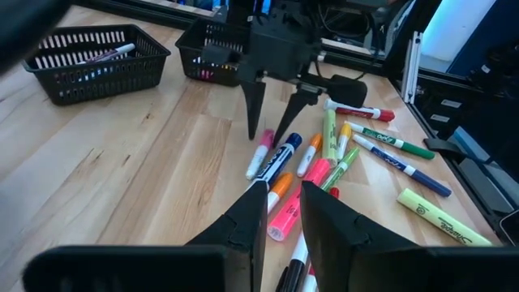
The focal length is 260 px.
The gap from the gripper tips to the red marker at (383, 114) is around 37.9 cm.
Relative to the end effector, the thick blue marker at (404, 167) falls on the right.
Laterally, the green marker at (395, 142) lies away from the gripper tips by 18.4 cm to the right.
